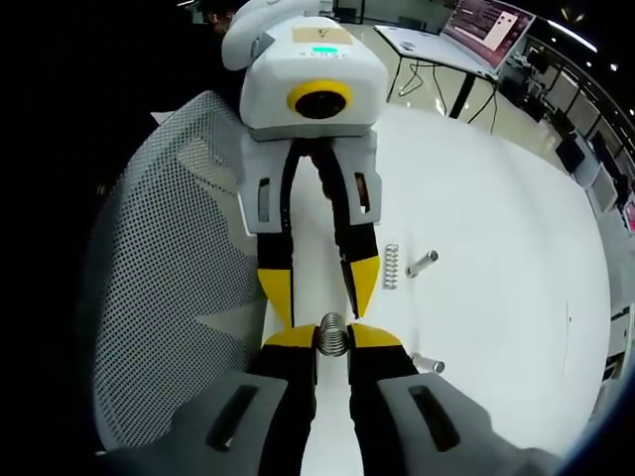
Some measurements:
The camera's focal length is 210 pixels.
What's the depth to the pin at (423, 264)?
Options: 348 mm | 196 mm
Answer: 196 mm
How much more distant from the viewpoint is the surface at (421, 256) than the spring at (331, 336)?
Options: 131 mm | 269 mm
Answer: 131 mm
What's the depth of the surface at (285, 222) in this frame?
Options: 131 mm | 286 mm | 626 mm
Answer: 131 mm
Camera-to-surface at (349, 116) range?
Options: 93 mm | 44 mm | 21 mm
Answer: 93 mm
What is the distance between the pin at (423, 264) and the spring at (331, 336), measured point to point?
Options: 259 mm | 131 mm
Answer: 131 mm
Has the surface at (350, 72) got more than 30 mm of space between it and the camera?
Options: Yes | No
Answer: Yes
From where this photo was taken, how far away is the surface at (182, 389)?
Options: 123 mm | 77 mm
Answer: 123 mm
